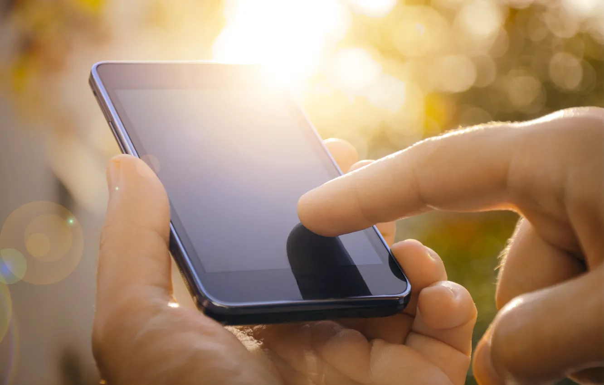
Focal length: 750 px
<question>Width across the smartphone near [244, 194], please. [cm]</question>
<answer>5.5</answer>
